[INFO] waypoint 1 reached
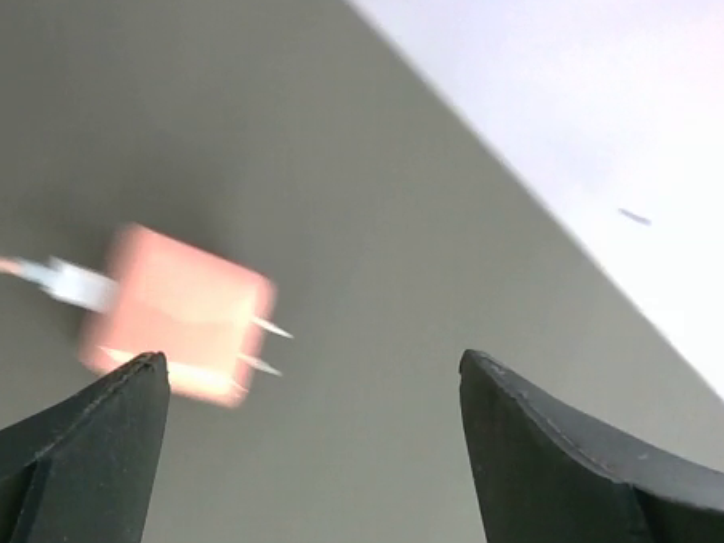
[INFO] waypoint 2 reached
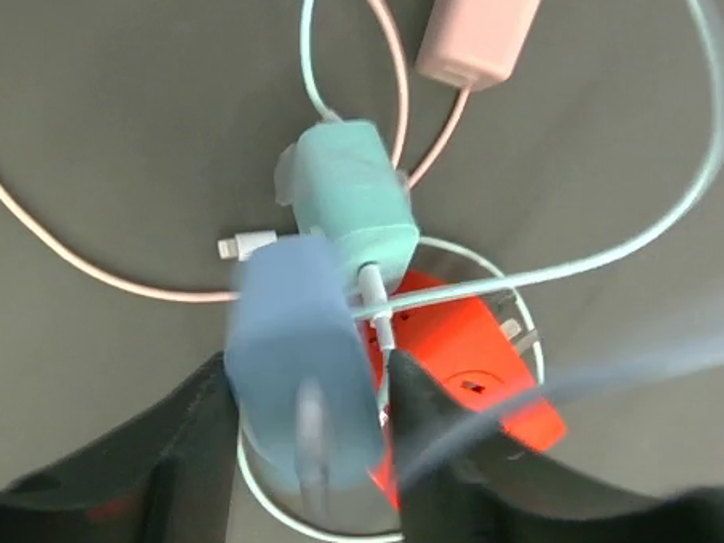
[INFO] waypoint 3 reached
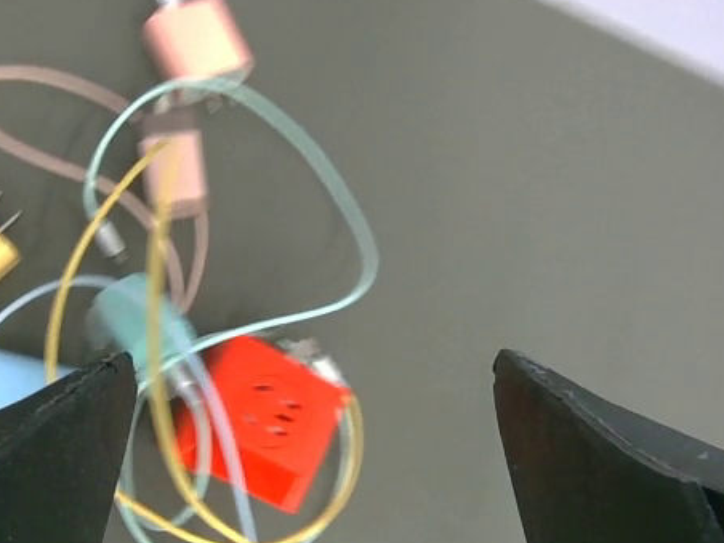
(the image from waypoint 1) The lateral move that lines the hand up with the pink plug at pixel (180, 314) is 3.7cm left.
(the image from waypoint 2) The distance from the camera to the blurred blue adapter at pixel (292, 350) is 12.0cm.
